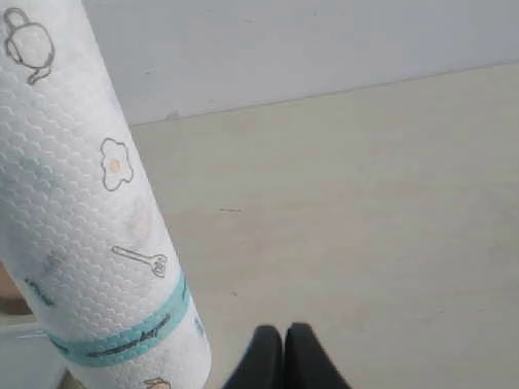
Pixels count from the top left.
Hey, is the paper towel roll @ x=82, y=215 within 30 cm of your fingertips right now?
Yes
